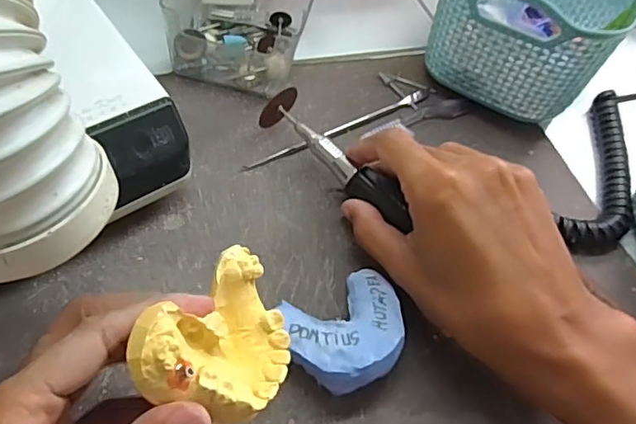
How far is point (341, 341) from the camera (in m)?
0.255
